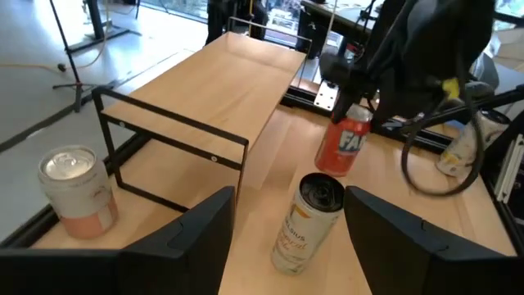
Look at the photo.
Q: At a constant speed, which of the red can at 345,136 or the tall white can at 315,208 would the camera reach later if heading straight for it?
A: The red can
Q: Relative to the red can at 345,136, does the tall white can at 315,208 belong to the background or the foreground of the shot?
A: The foreground
Q: If the picture were mirrored top-to-bottom, would the red can at 345,136 then sit nearer the bottom edge than the tall white can at 315,208?
A: Yes
Q: Measuring in pixels up from the bottom edge of the photo, is the red can at 345,136 at a lesser height than the tall white can at 315,208?
A: No
